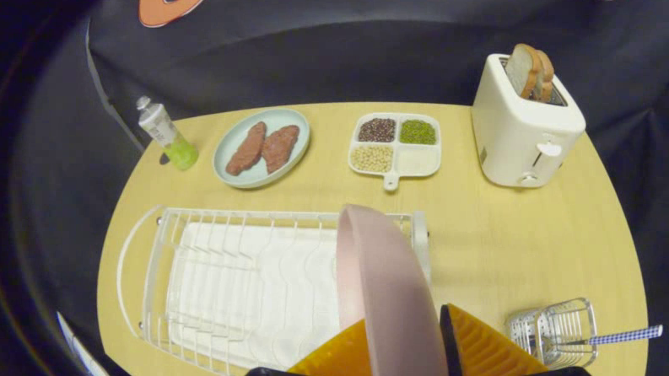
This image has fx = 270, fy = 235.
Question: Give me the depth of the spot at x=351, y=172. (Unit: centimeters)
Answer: 49.3 cm

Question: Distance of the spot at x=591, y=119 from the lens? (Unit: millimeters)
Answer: 526 mm

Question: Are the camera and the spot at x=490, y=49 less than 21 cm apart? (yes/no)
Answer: no

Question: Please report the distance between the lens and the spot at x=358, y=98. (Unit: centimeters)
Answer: 67.2 cm

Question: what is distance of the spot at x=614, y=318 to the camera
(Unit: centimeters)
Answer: 18.9 cm

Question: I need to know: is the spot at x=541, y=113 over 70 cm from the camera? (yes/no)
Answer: no

